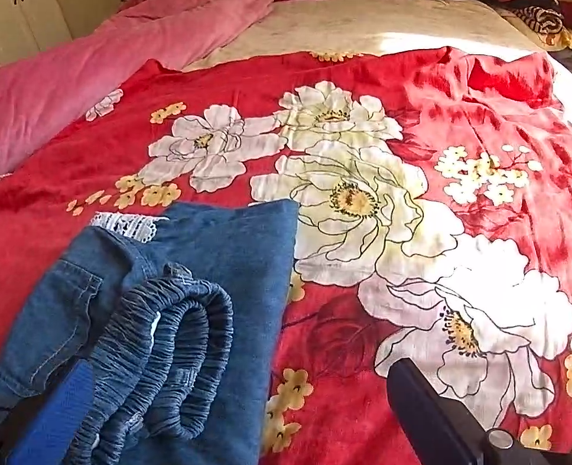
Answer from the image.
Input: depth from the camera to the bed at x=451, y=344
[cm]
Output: approximately 18.9 centimeters
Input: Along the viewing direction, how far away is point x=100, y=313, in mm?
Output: approximately 191 millimeters
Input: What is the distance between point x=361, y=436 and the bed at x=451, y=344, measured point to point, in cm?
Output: approximately 7.4 centimeters
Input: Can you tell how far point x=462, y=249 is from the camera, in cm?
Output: approximately 23.8 centimeters
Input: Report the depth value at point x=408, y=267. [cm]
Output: approximately 23.2 centimeters
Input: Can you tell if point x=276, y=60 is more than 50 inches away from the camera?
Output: no
